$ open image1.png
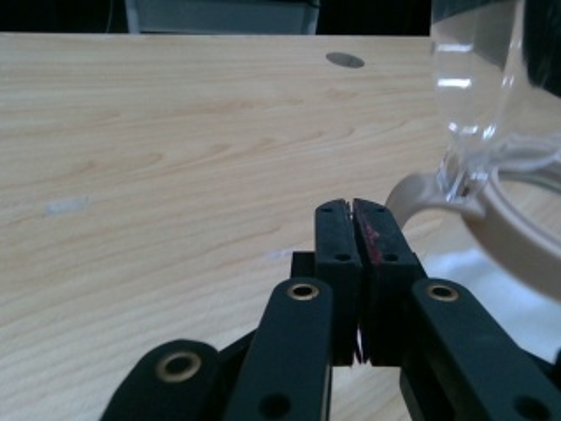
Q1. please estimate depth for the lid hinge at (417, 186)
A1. Roughly 13.2 centimetres.

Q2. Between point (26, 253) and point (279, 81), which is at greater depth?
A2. Point (279, 81).

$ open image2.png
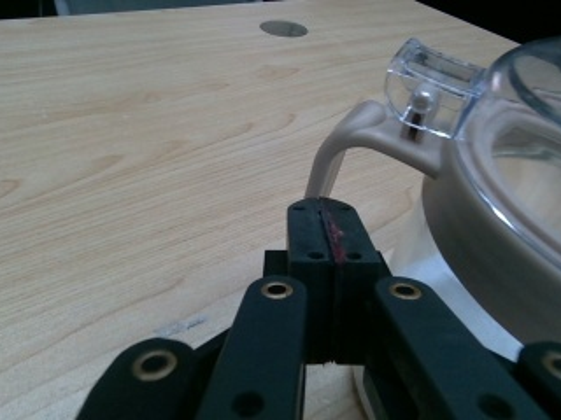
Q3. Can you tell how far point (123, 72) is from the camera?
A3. Roughly 28.2 centimetres.

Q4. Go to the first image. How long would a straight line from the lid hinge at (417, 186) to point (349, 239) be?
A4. Roughly 5.6 centimetres.

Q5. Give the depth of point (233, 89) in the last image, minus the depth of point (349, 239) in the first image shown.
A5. 19.1 centimetres.

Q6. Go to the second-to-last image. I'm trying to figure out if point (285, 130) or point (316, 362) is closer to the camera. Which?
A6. Point (316, 362).

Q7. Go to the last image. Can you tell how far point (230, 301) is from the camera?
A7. Roughly 15.2 centimetres.

